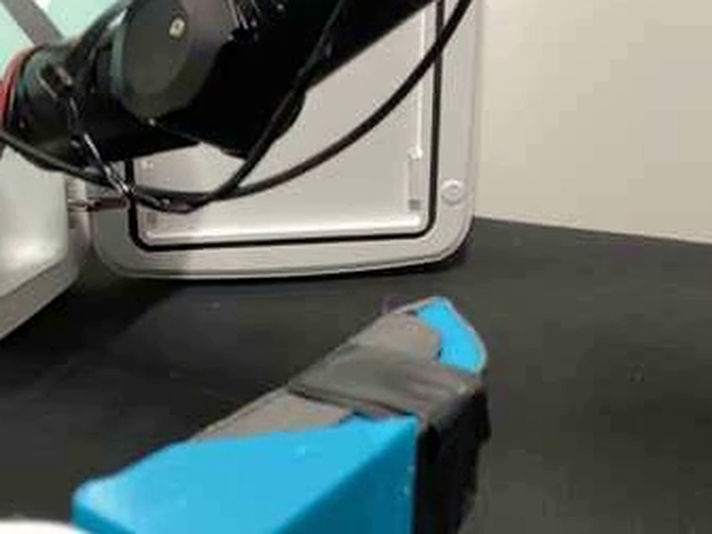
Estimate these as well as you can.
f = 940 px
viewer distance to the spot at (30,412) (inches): 19
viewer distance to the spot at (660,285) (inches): 26
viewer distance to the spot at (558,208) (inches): 32
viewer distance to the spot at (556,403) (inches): 20
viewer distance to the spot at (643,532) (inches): 16
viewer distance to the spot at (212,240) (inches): 25
